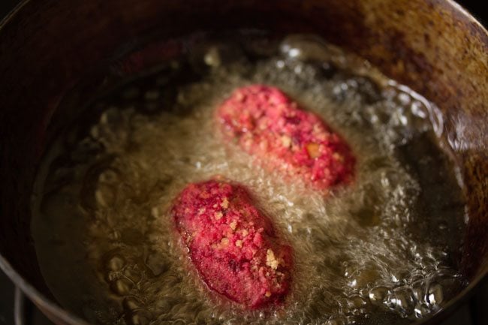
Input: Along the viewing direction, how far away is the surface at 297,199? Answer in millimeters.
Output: 403 mm
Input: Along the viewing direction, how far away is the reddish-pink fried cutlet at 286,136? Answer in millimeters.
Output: 411 mm
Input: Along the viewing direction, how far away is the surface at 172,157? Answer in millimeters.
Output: 422 mm
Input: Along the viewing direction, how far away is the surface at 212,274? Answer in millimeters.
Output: 372 mm
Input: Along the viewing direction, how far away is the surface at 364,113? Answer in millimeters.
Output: 440 mm
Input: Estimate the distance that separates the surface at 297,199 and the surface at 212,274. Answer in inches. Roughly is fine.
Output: 2 in
